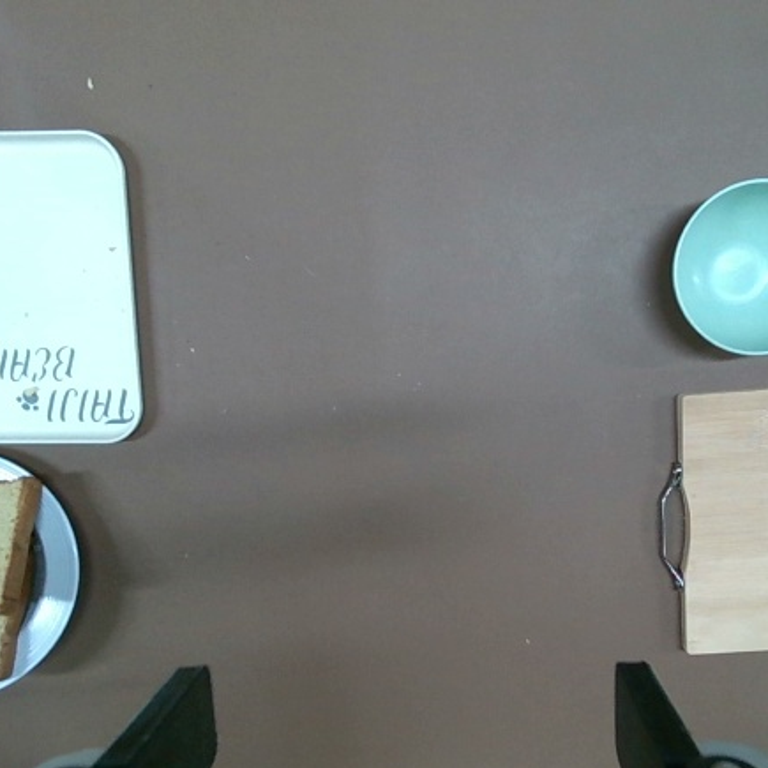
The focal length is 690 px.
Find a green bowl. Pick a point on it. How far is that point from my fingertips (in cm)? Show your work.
Where the fingertips would meet: at (416, 675), depth: about 16.4 cm
Green bowl: at (761, 260), depth: about 55.7 cm
Forward = object depth - fingertip depth = 55.7 - 16.4 = 39.3 cm
Right of the fingertips: about 25.7 cm
Down from the fingertips: about -19.6 cm
Total distance = sqrt(forward^2 + right^2 + down^2) = sqrt(39.3^2 + 25.7^2 + (-19.6)^2) = 50.9 cm
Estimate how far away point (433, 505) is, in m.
0.612
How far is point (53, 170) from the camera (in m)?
0.578
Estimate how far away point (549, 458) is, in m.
0.601
